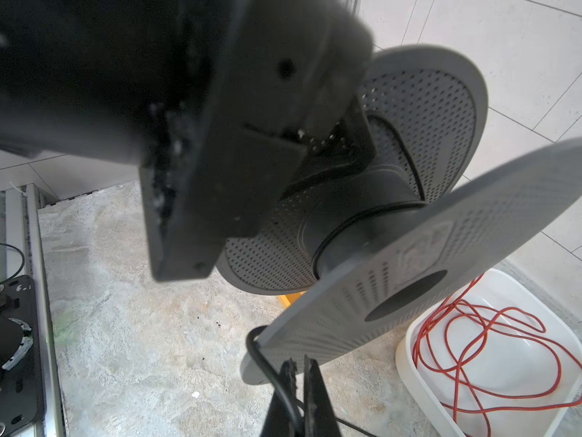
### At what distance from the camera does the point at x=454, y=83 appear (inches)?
4.7 in

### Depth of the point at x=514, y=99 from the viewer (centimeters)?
41.6 cm

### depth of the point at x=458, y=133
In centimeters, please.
14.6 cm

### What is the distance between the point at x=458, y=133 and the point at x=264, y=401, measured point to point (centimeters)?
33.7 cm

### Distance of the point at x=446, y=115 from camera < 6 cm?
no

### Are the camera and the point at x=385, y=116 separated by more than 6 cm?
yes

